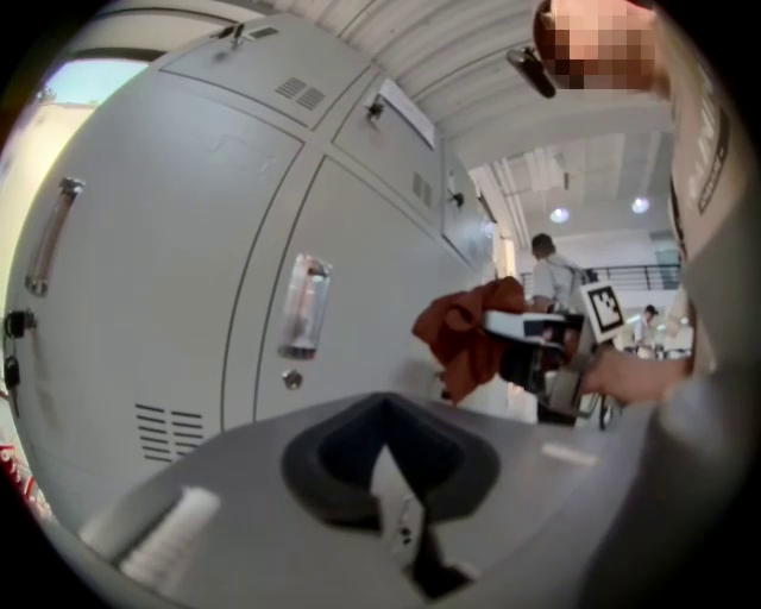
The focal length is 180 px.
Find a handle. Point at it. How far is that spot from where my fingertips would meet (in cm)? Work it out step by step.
Where the fingertips would meet: pixel (394, 387), depth ≈ 11.0 cm
Handle: pixel (306, 306), depth ≈ 18.4 cm
Ahead = object depth - fingertip depth = 18.4 - 11.0 = 7.4 cm
Right of the fingertips ≈ -9.0 cm
Down from the fingertips ≈ -5.2 cm
Distance = √(ahead² + right² + down²) = √(7.4² + (-9.0)² + (-5.2)²) = 12.8 cm
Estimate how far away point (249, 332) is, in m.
0.143
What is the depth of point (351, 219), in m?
0.225
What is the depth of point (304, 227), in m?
0.182
